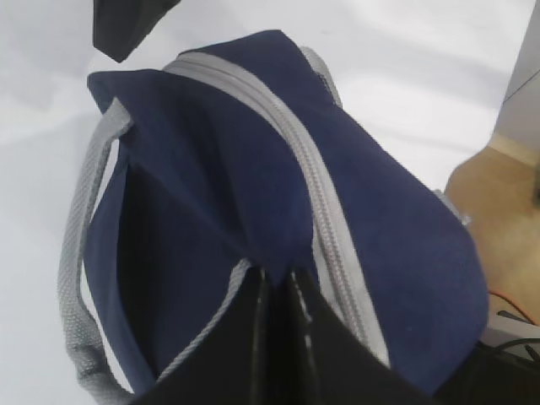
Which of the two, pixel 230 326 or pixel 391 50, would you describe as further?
pixel 391 50

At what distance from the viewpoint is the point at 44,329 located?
33.0cm

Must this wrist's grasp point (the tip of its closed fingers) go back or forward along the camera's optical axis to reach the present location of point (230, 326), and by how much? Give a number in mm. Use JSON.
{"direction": "back", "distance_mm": 35}

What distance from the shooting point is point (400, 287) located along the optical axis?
0.15 m

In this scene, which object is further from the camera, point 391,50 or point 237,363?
point 391,50

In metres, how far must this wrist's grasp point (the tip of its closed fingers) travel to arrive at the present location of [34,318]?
0.29

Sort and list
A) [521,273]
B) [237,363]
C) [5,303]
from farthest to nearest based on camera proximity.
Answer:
[521,273] > [5,303] > [237,363]

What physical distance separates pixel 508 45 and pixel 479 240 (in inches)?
32.61

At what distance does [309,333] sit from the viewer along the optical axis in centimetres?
8.4

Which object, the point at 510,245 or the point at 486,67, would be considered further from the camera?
the point at 510,245

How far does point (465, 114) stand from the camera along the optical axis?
1.384 ft

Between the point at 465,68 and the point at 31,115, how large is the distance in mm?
432

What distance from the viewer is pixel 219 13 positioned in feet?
1.43

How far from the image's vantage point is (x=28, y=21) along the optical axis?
413 mm

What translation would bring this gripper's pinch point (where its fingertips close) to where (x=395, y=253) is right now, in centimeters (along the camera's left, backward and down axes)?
(-4.2, -2.9, -0.8)

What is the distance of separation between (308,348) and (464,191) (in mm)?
1248

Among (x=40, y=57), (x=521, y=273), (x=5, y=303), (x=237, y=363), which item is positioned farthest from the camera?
(x=521, y=273)

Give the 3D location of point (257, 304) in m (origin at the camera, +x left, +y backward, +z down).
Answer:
(0.003, -0.095, 0.026)

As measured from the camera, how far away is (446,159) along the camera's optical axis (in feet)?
1.32

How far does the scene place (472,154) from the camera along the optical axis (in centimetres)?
40.7

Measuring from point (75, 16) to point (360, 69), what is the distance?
0.29 meters

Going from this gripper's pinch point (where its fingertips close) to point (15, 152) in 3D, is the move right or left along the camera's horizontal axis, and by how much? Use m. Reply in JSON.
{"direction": "left", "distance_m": 0.230}

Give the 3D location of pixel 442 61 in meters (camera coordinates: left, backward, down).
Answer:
(-0.182, -0.442, -0.134)

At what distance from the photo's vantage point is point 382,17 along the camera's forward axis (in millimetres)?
455

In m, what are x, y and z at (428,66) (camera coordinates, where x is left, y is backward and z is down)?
(-0.165, -0.439, -0.128)

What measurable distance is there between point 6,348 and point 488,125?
18.60 inches

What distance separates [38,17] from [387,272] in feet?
1.41
